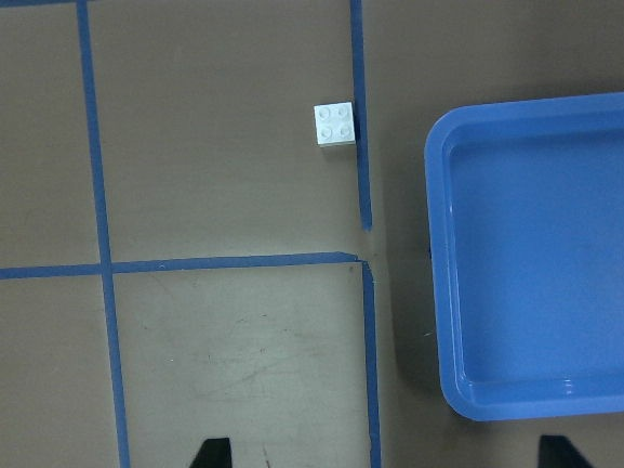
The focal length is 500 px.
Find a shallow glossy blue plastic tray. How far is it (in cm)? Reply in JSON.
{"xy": [560, 197], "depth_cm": 43.9}
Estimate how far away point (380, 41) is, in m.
0.435
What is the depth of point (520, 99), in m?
0.434
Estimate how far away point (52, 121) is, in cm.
45.2
